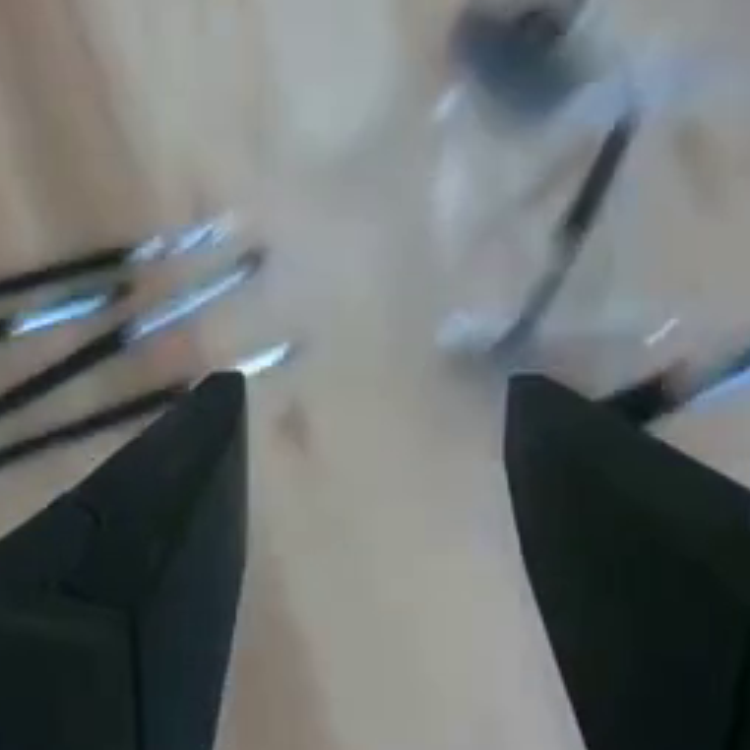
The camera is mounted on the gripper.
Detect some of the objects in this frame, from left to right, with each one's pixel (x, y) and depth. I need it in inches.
black plastic part: [521, 66]; 12.2 in
black paintbrush: [571, 234]; 12.2 in

